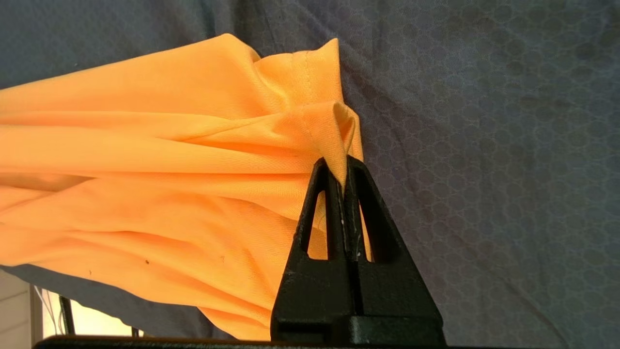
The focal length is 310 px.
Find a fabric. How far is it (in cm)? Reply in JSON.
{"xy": [166, 142], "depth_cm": 16.0}
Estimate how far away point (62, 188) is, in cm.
21.9
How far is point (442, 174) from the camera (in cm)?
14.2
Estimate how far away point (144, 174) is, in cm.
17.3
